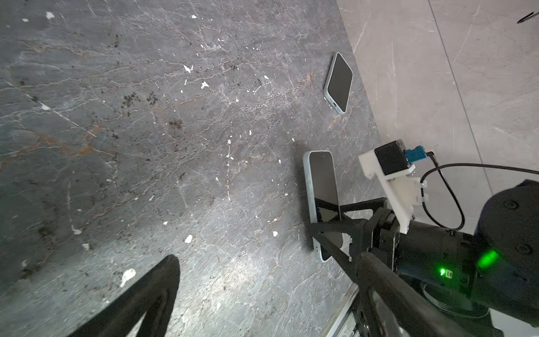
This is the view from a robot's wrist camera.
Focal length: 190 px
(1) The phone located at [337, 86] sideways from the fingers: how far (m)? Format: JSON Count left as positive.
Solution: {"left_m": -0.164}
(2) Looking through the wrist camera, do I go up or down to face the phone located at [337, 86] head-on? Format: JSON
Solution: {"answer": "up"}
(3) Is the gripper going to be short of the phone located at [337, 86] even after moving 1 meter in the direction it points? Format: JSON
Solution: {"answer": false}
